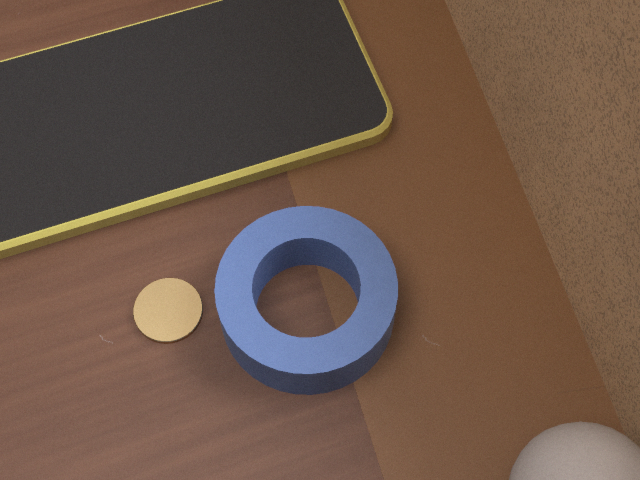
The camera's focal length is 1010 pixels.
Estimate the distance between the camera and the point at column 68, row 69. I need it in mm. about 346 millimetres
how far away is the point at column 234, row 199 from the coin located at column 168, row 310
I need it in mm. about 44 millimetres
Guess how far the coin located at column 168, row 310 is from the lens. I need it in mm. about 313 millimetres
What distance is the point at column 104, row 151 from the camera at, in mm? about 331 millimetres
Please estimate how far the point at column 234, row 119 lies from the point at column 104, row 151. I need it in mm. about 44 millimetres
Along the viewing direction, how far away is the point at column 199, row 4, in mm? about 369 millimetres
